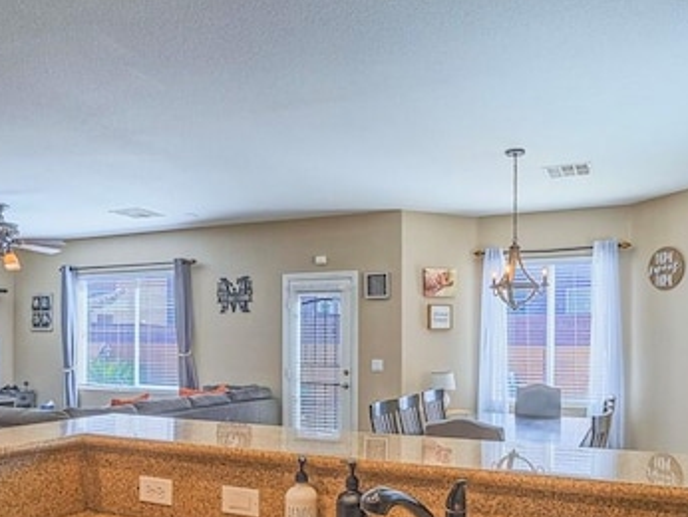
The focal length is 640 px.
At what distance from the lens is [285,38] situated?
2905 mm

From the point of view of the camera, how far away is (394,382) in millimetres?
6289

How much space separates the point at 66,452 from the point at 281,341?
5.27 m

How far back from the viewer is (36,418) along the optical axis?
4910mm

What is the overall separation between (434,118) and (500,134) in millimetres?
511

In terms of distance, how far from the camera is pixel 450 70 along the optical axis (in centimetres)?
318

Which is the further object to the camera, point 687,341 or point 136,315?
point 136,315

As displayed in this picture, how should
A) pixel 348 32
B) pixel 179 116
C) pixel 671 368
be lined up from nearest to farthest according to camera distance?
1. pixel 348 32
2. pixel 179 116
3. pixel 671 368

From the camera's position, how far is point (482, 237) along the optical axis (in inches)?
268

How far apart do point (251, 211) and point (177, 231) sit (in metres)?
1.52

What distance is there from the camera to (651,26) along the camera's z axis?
2728 mm

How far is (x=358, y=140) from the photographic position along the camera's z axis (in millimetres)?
4288

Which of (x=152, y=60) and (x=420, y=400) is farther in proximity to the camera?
(x=420, y=400)

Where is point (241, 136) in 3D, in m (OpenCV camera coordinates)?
(-0.65, -0.75, 4.24)

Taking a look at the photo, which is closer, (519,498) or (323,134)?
(519,498)

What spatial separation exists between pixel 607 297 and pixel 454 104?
3.31 metres

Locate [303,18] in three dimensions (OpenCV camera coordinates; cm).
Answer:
(-16, -94, 273)

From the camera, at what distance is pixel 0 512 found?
5.14 feet

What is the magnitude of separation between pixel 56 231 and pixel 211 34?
5.96 metres

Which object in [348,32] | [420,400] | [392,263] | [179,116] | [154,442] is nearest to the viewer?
[154,442]

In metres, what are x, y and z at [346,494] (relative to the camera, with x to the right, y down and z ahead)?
(0.01, 0.52, 1.37)

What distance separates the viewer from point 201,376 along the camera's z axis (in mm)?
7458

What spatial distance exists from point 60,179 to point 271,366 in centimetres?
287
